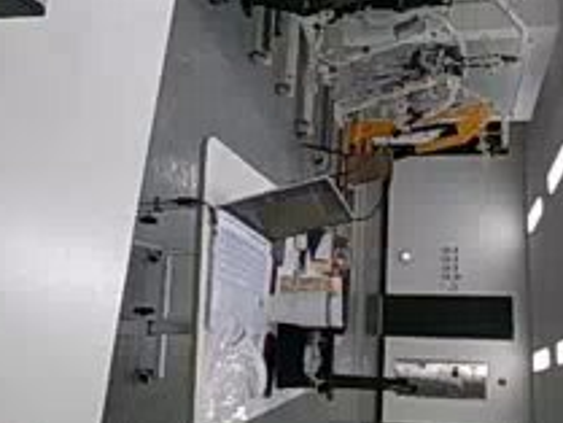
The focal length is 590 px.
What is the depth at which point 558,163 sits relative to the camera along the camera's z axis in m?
7.438

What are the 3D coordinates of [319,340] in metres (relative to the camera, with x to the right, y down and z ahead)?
(0.104, 0.346, 1.555)

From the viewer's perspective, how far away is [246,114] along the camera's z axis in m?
3.558

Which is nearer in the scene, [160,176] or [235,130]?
[160,176]

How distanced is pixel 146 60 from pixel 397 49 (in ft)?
15.645

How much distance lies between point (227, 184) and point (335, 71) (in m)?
4.262

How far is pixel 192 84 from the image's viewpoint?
283.6cm

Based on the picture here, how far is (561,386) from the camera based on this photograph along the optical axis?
23.562 feet

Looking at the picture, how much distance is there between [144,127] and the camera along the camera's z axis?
69.1 cm

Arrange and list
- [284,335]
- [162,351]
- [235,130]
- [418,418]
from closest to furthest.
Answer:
[284,335] → [162,351] → [235,130] → [418,418]

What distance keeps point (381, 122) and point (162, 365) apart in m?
4.925

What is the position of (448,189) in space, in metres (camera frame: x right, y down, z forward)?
(3.085, -0.396, 10.573)

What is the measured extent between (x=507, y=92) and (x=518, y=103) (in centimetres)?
54.7

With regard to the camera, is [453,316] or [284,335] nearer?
[284,335]

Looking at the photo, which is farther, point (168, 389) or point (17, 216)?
point (168, 389)

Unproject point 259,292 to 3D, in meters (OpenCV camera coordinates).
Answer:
(-0.049, 0.195, 1.418)

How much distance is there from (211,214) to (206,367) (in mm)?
297

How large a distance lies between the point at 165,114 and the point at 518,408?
8806 millimetres

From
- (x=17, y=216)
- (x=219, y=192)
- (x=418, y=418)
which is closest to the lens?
(x=17, y=216)

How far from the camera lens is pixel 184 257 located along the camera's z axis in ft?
8.638

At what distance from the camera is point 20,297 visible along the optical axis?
507 millimetres

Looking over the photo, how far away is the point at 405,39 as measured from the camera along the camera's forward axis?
4.983 meters

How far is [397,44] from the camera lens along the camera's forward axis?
4964 mm
